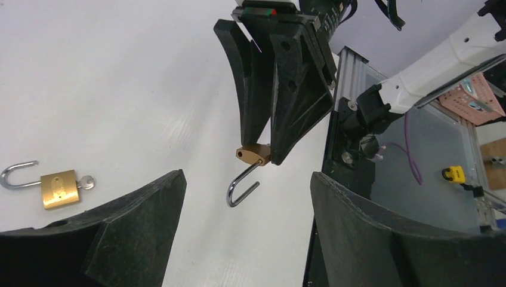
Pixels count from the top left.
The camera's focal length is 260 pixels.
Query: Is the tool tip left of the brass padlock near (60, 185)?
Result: Nope.
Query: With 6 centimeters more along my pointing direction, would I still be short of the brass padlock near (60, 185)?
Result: Yep.
